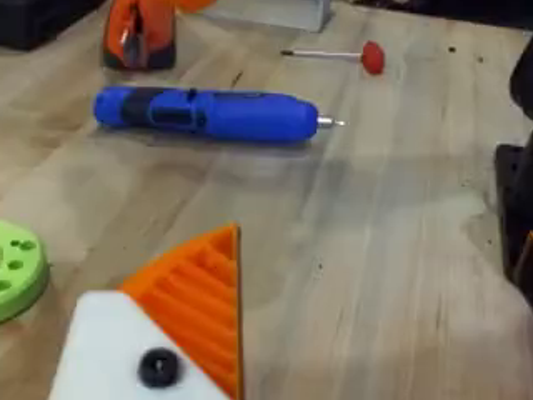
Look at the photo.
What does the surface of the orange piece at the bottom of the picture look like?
It has a row of raised ridges running across it.

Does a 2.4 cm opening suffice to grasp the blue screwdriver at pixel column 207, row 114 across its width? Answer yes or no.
no

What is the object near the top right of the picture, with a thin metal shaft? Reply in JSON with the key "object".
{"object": "screwdriver with a red handle"}

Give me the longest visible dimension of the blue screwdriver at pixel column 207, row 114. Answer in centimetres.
20.2

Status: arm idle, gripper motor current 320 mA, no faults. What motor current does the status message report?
320 mA

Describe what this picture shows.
A wooden work surface holds a blue electric screwdriver, a red-handled screwdriver and a few other items, with an orange and white gripper part in the foreground.

